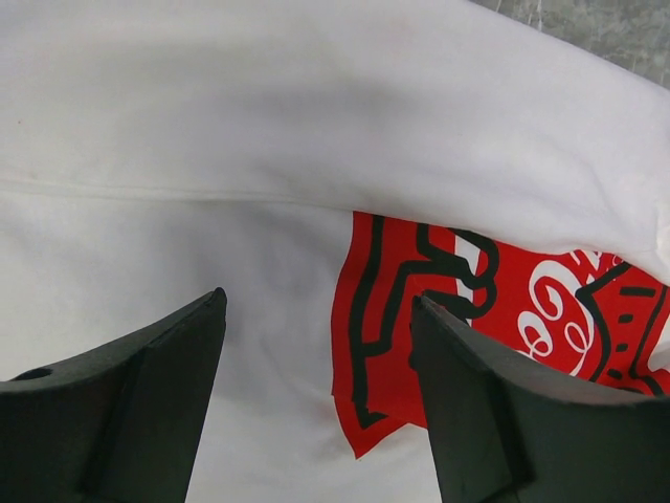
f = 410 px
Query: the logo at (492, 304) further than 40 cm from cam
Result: No.
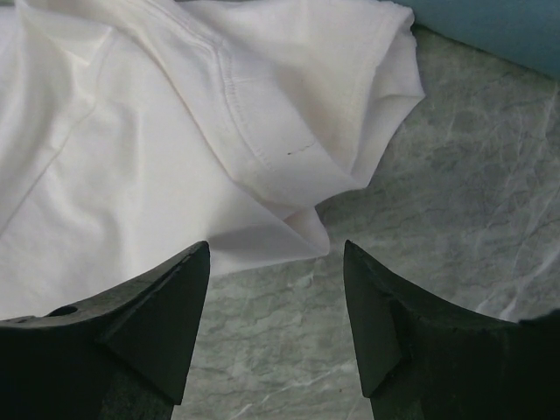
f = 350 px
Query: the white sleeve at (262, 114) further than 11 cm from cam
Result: Yes.
